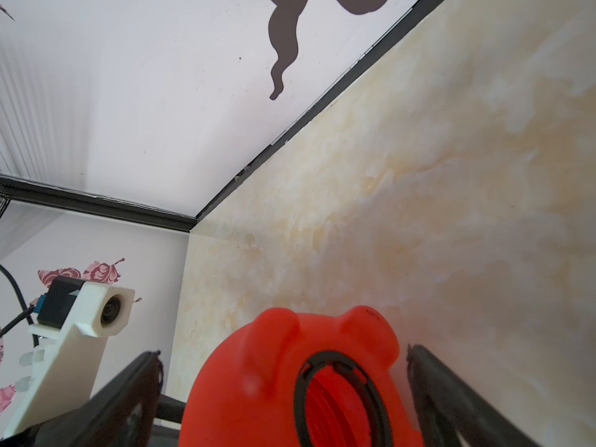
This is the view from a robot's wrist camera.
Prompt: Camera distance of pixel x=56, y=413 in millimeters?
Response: 160 millimeters or so.

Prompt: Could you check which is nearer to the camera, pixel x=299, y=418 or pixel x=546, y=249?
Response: Pixel x=299, y=418, it seems.

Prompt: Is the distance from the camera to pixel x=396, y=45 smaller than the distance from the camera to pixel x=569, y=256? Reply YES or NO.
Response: NO

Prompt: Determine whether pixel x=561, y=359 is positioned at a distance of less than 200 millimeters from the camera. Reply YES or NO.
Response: YES

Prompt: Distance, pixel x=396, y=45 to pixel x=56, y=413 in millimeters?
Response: approx 321 millimeters

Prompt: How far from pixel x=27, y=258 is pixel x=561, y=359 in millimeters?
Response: Best guess: 719 millimeters.

